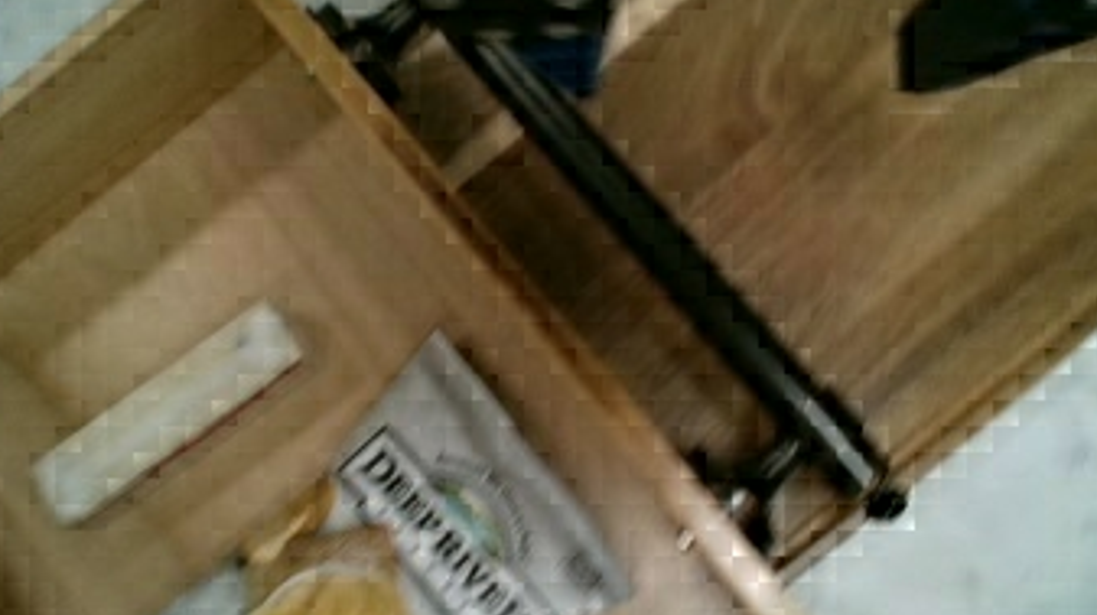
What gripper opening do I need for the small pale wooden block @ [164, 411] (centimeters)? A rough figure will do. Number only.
3

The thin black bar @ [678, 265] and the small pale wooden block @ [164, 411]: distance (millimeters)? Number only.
210

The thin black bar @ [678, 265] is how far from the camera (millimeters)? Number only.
370

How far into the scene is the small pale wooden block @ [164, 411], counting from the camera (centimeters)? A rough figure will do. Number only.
40

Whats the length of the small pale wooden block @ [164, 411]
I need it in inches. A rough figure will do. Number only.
5

